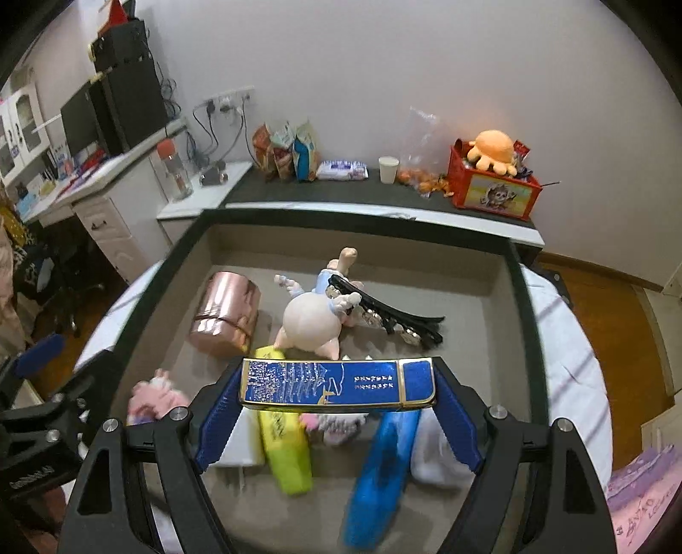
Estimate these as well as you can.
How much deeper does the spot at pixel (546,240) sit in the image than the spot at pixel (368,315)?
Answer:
90.6 cm more distance.
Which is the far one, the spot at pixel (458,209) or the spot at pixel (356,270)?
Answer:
It would be the spot at pixel (458,209).
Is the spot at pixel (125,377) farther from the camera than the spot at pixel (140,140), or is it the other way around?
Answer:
Farther: the spot at pixel (140,140)
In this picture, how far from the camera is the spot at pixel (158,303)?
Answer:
I'd say 18.1 cm.
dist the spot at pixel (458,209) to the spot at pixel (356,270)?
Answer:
It's about 77.7 cm.
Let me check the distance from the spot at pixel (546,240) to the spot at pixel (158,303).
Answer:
roughly 160.9 cm
